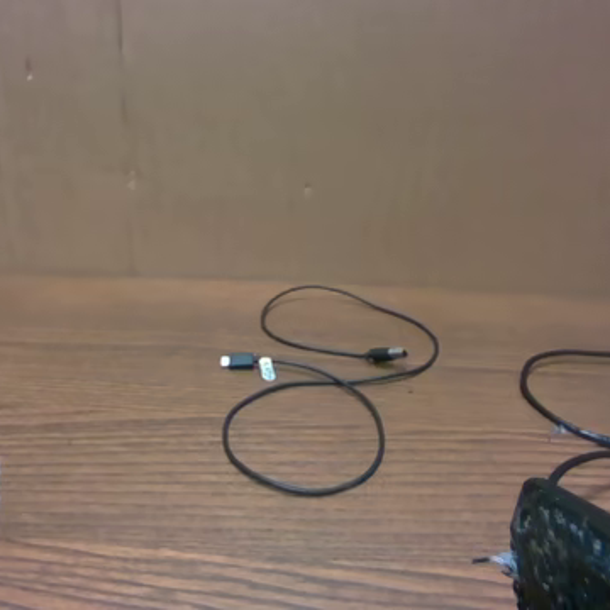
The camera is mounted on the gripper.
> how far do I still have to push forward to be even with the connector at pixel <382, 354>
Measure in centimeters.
roughly 33.9 cm
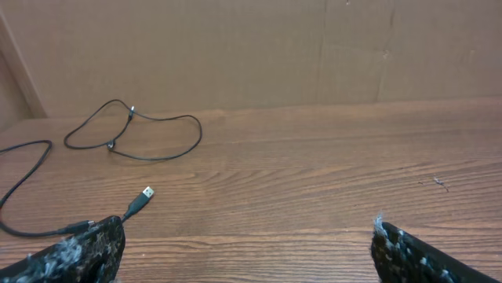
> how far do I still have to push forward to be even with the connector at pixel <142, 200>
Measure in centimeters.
roughly 20.2 cm
